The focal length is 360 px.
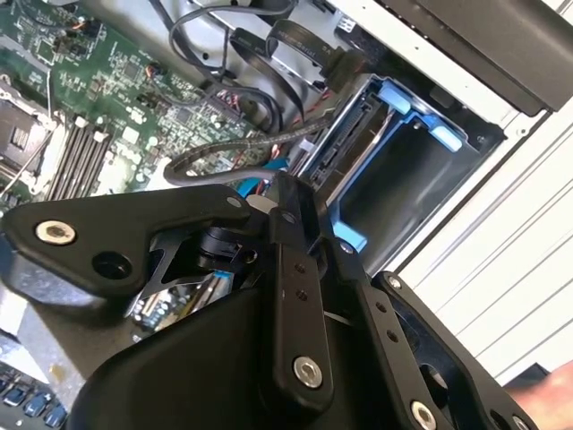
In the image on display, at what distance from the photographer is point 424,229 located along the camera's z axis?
18.6cm

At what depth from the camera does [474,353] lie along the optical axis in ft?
1.312

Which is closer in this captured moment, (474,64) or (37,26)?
(474,64)

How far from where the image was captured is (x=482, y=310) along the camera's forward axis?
14.91 inches

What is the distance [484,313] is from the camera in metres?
0.379

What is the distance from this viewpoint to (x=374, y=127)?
186 mm

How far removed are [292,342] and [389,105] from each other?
14.5 centimetres

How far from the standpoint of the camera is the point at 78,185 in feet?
1.206

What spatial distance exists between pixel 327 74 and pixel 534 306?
1.242 feet

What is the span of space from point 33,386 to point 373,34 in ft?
1.378

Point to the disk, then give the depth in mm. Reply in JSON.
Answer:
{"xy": [351, 135], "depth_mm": 189}

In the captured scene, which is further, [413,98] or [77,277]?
[413,98]

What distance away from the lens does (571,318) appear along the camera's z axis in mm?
369

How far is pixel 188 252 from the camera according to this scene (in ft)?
0.351

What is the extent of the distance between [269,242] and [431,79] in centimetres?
12.4

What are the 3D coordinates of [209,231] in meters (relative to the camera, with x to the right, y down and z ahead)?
(-0.022, 0.005, 0.105)

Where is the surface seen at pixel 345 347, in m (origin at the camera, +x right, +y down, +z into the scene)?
(0.014, 0.032, 0.085)

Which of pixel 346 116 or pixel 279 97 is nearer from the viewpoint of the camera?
pixel 346 116
